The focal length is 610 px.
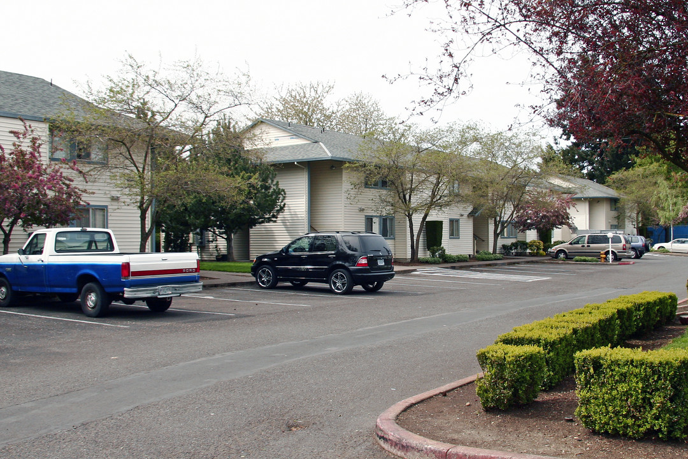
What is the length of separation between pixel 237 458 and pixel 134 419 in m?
1.52

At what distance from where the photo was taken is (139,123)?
19.0 meters

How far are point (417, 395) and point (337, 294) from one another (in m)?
12.1

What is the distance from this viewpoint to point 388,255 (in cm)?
1867

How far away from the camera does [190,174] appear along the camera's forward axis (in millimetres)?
19172

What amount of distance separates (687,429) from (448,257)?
29.4 m

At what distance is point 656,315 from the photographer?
10133 millimetres

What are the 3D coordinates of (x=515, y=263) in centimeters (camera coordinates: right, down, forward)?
(1014, 202, 3641)

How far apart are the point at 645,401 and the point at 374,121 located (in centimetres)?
5544

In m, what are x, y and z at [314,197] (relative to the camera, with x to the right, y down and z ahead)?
(-1.54, -1.68, 31.98)

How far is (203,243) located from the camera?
111 feet

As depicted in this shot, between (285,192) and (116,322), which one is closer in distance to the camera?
(116,322)

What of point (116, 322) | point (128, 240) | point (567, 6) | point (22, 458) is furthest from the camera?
point (128, 240)

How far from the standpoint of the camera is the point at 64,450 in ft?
16.4

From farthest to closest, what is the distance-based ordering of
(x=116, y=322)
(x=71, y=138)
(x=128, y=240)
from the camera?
1. (x=128, y=240)
2. (x=71, y=138)
3. (x=116, y=322)

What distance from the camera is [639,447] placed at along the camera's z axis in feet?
15.3

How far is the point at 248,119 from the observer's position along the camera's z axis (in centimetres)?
2128

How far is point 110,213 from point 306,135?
1368 centimetres

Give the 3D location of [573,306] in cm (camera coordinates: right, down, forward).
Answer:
(552, 186, 1477)

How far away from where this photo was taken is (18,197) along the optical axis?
16.2 metres

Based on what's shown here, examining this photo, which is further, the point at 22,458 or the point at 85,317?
the point at 85,317

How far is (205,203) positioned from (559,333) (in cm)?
2259

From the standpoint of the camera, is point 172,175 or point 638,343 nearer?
point 638,343
